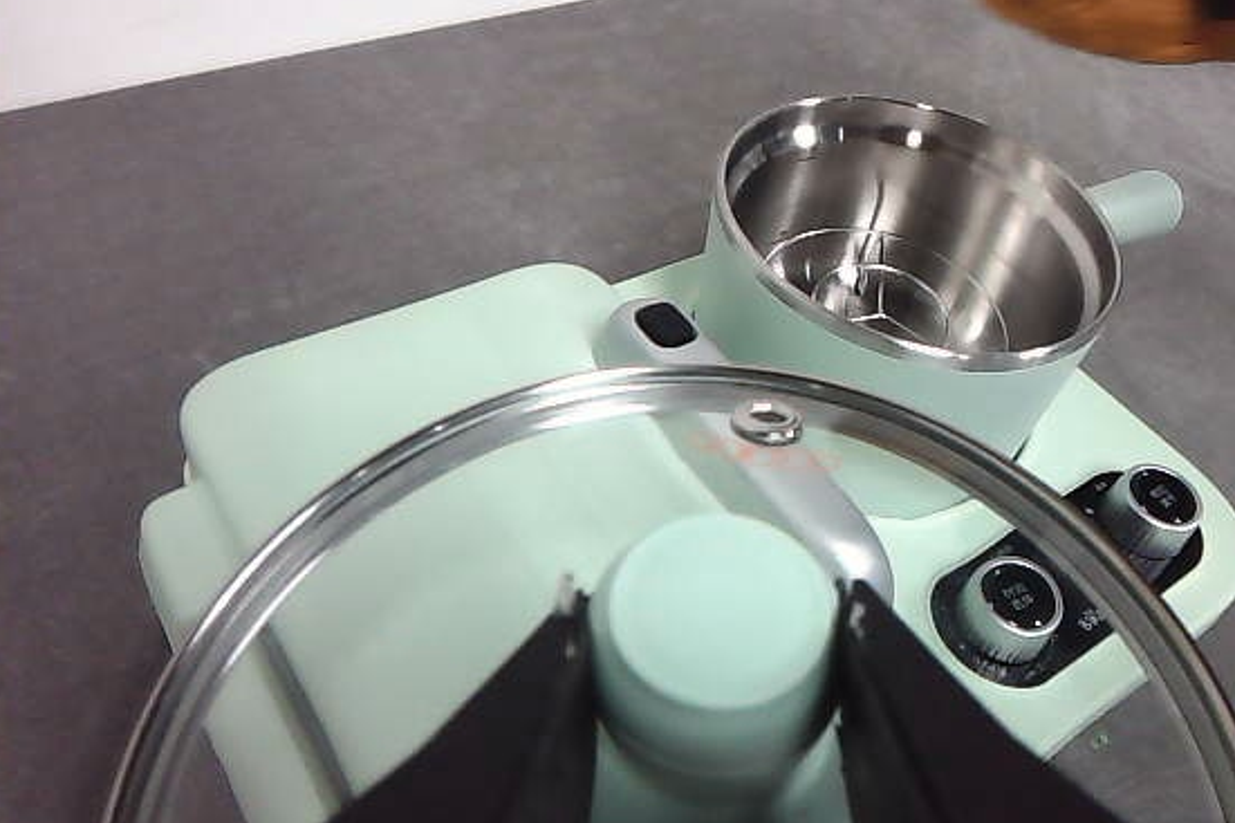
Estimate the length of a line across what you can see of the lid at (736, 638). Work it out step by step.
True size ~ 15.2 cm
Endpoints: (191, 633), (1191, 643)
Size in the image = sqrt((1191 - 191)**2 + (643 - 633)**2) = 1000 px
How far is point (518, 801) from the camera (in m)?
0.08
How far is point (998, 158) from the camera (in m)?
0.43
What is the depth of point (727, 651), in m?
0.11
